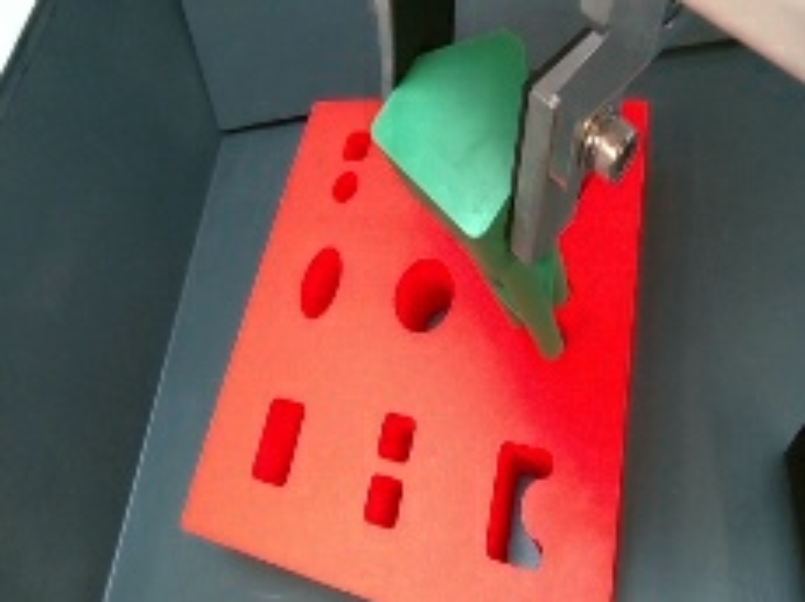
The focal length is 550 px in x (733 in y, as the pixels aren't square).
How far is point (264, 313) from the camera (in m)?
0.342
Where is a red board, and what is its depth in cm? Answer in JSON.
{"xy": [379, 425], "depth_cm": 29.2}
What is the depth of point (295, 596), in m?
0.322
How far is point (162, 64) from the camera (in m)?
0.449
